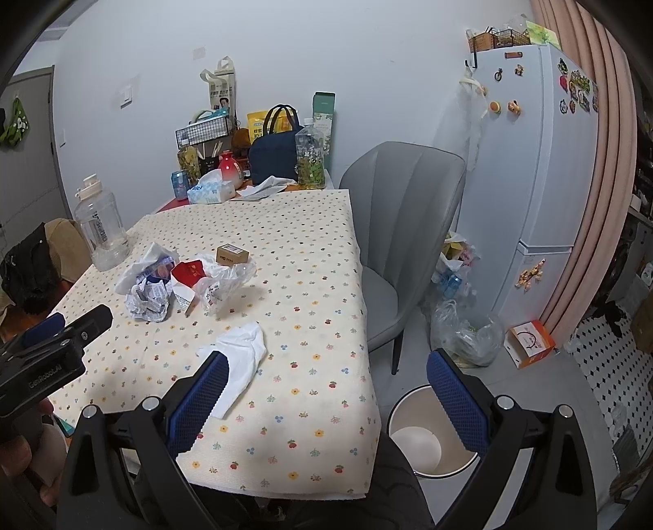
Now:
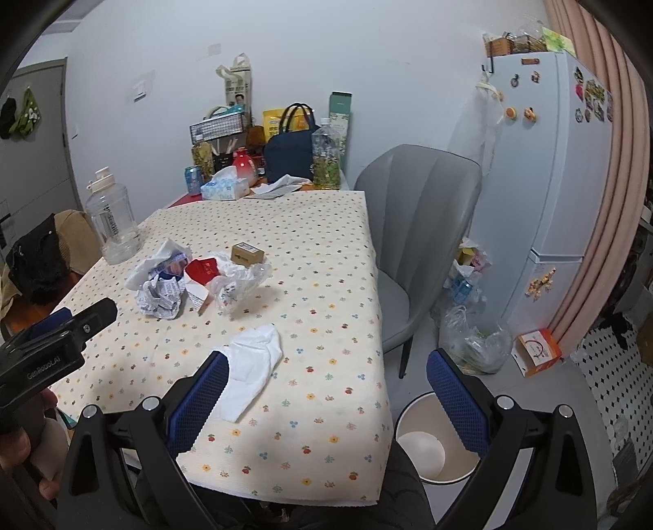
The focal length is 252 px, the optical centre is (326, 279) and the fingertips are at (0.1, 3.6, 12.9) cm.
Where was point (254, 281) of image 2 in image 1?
[237, 281]
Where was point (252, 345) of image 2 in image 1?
[236, 343]
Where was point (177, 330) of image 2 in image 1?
[166, 332]
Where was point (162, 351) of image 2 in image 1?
[151, 353]
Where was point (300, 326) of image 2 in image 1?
[284, 323]
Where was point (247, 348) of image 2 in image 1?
[232, 346]
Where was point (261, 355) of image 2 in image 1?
[246, 352]
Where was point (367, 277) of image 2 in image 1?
[351, 273]
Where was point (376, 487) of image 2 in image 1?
[363, 480]
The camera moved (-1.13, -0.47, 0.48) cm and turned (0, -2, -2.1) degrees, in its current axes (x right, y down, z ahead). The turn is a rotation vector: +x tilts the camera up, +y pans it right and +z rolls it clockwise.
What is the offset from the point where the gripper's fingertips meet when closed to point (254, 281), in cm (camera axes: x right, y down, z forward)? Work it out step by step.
In image 1: (237, 281)
Lens distortion: small
Without the rotation = (237, 281) rotated by (0, 2, 2.1) degrees = (247, 278)
Disparity in x = 247 - 254 = -7 px, too small to triangulate
Depth by eye ~ 28.7 cm
Right of the camera ~ -8.4 cm
Down from the camera ~ 0.3 cm
From the fingertips = (right, down, depth) - fingertips = (-8.4, 0.3, 28.7) - (0.1, 3.6, 12.9) = (-8.5, -3.3, 15.8) cm
Would the fingertips close on that exact spot? no
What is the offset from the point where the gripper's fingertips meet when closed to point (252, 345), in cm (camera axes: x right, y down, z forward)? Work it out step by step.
In image 1: (236, 343)
Lens distortion: small
Without the rotation = (236, 343) rotated by (0, 2, 2.1) degrees = (244, 339)
Disparity in x = 244 - 252 = -8 px, too small to triangulate
Depth by eye ~ 26.2 cm
Right of the camera ~ -8.2 cm
Down from the camera ~ 7.3 cm
From the fingertips = (right, down, depth) - fingertips = (-8.2, 7.3, 26.2) - (0.1, 3.6, 12.9) = (-8.3, 3.7, 13.3) cm
Would the fingertips close on that exact spot? no
